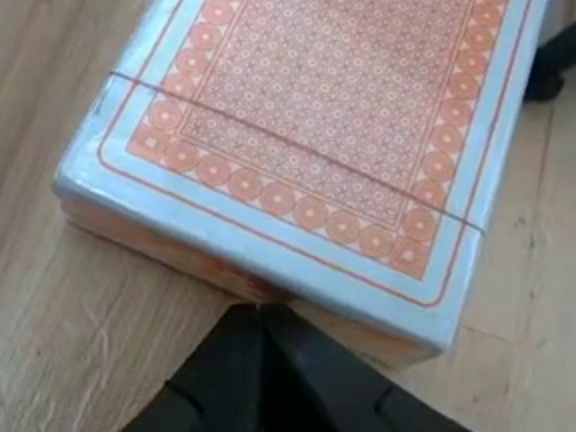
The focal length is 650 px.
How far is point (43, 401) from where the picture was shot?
4.05 inches

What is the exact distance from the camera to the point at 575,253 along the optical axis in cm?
13.4

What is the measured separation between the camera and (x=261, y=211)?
0.101 metres

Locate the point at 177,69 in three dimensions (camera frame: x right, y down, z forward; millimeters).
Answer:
(-19, -24, 106)

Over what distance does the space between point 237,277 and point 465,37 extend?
0.060m

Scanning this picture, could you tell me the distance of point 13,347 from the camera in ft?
0.343

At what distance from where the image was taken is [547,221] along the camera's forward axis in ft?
0.442

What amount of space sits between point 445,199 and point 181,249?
4.3 cm

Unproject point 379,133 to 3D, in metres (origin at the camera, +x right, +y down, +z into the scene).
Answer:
(0.015, -0.014, 0.110)

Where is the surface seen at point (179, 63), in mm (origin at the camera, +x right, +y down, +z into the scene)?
(-18, -25, 106)

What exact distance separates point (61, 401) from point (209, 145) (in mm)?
49

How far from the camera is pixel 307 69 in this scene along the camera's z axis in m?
0.111

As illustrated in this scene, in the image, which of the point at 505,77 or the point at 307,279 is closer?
the point at 307,279

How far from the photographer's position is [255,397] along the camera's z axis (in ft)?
0.236

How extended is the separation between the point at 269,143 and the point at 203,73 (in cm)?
1.6

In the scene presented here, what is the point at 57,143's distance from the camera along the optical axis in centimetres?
11.9

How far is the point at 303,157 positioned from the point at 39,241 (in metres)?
0.049

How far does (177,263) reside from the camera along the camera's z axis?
110 millimetres

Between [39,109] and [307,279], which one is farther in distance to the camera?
[39,109]
